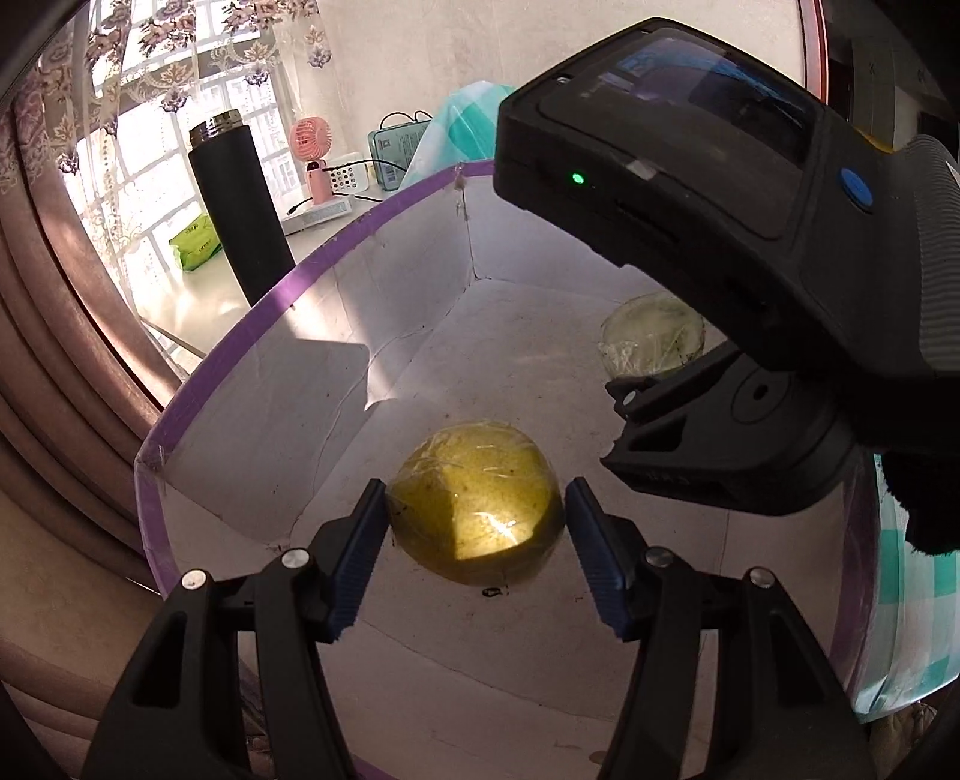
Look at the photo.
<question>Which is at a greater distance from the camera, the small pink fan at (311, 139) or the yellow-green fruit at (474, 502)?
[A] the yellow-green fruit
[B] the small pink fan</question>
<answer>[B] the small pink fan</answer>
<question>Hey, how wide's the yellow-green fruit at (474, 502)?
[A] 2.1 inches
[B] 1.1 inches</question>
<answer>[A] 2.1 inches</answer>
